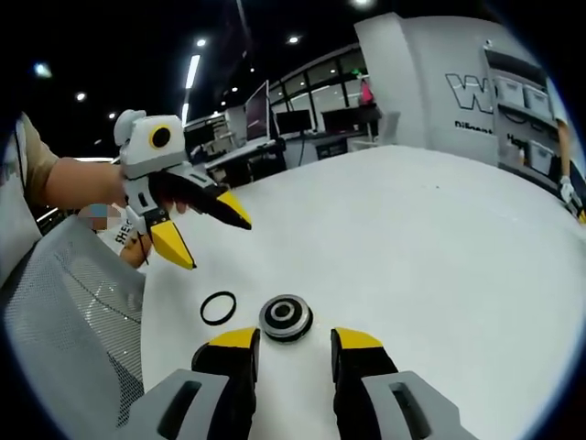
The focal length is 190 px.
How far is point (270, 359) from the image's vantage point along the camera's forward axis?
0.424 ft

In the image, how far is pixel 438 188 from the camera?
34.6 centimetres

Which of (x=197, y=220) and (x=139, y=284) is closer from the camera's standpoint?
(x=139, y=284)

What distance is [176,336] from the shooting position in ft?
0.503

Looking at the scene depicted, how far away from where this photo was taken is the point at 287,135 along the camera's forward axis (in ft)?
7.414

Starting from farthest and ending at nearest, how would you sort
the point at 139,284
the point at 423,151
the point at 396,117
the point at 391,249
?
the point at 396,117, the point at 423,151, the point at 139,284, the point at 391,249

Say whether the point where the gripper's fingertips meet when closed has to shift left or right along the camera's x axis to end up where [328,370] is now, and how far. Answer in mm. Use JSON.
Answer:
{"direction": "right", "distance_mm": 20}

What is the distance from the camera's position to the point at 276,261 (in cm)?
23.9

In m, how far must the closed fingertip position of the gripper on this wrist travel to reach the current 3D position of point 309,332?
0.031

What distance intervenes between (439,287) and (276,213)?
0.974ft

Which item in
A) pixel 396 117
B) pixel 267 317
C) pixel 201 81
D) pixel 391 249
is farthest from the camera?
pixel 201 81

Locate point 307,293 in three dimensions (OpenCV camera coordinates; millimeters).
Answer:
(12, 60, 186)

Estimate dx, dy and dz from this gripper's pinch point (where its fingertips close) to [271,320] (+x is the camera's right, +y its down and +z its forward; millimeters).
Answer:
(-23, 8, 18)

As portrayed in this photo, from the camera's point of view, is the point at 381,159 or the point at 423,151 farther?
the point at 423,151

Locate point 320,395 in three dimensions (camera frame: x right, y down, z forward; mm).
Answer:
(18, 111, 98)

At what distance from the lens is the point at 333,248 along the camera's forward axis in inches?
9.42

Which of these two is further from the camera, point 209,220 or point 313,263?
point 209,220

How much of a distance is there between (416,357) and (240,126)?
4.890 m

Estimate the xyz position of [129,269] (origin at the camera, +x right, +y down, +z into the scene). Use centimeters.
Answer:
(-29.7, 6.6, 24.9)

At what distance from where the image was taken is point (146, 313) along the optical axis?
0.183m

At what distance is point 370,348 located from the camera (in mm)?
71

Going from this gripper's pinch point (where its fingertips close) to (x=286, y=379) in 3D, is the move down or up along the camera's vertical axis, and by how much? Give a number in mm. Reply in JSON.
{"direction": "down", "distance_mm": 45}

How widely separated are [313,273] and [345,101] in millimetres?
3496

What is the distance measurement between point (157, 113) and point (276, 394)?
454.6cm

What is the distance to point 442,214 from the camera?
0.841 feet

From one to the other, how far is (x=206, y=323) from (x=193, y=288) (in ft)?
0.220

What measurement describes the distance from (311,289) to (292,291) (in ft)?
0.065
